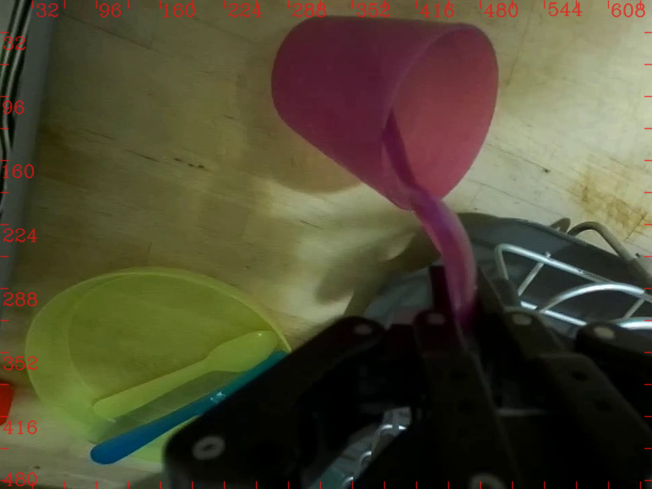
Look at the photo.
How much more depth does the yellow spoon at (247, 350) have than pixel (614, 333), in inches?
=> 9.8 in.
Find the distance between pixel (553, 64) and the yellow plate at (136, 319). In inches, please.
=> 12.2 in.
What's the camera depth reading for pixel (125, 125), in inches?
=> 11.3 in.
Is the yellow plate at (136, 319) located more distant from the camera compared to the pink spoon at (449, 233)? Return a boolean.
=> True
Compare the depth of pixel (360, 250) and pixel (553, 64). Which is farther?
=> Pixel (360, 250).
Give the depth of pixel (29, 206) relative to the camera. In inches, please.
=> 12.4 in.
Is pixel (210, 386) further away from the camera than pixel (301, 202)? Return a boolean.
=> True
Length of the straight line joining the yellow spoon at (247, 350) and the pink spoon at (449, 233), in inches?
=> 9.6 in.
